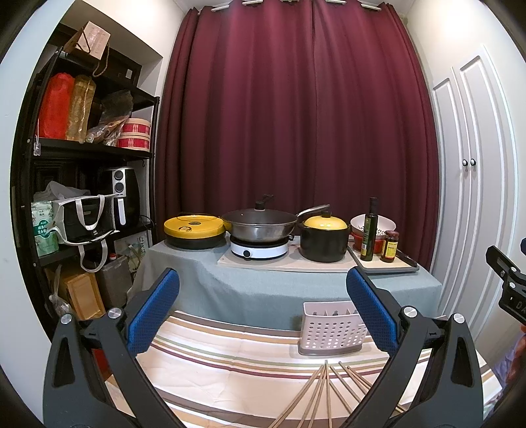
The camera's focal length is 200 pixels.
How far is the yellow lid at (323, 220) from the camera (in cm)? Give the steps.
Real size ≈ 17.1 cm
Edge pixels: (304, 220), (343, 220)
Size in the image = 343 − 304 = 39 px
Depth = focal length × real size / size in the image = 200 × 17.1 / 39 = 87.7 cm
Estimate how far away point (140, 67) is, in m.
0.986
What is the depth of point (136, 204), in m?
0.935
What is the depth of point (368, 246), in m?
0.763
